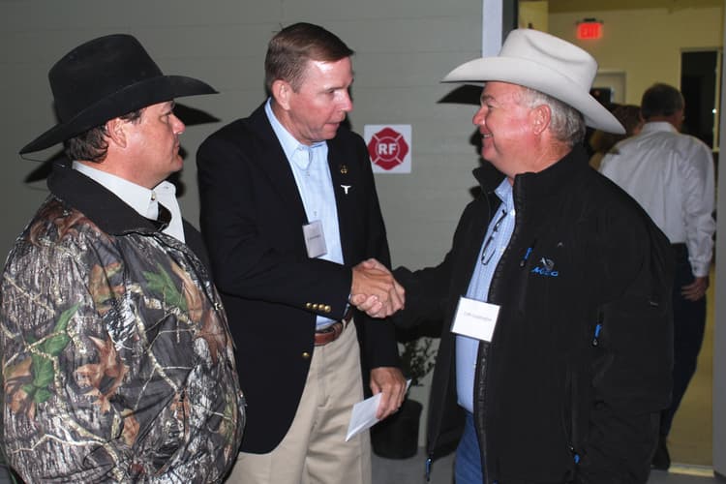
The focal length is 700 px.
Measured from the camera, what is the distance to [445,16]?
4.06m

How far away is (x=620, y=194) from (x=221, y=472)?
129 centimetres

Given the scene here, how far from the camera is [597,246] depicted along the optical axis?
186cm

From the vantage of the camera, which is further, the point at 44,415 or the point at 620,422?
the point at 620,422

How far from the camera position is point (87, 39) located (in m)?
4.47

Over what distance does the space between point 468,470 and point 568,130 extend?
112cm

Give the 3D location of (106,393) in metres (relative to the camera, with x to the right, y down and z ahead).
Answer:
(-0.55, 0.32, 1.50)

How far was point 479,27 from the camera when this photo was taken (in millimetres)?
4027

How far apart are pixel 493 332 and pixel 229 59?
117 inches

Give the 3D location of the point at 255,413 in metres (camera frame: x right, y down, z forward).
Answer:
(-0.35, 0.56, 2.31)

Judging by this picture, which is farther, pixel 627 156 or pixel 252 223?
pixel 627 156

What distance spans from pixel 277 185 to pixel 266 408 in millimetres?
733

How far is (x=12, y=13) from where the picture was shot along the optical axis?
4480 millimetres

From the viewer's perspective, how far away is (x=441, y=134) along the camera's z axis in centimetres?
419

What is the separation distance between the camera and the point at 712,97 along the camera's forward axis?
12383 mm

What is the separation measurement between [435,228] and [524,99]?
7.23 feet

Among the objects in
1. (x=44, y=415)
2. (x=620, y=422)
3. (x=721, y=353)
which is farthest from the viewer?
(x=721, y=353)

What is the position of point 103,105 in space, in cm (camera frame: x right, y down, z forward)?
(-62, -32, 167)

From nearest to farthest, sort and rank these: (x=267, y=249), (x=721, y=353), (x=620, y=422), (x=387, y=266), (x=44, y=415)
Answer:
(x=44, y=415)
(x=620, y=422)
(x=267, y=249)
(x=387, y=266)
(x=721, y=353)

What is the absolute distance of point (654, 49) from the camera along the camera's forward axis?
12359 mm

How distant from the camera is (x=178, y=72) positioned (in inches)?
172

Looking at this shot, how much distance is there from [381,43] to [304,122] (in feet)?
6.51
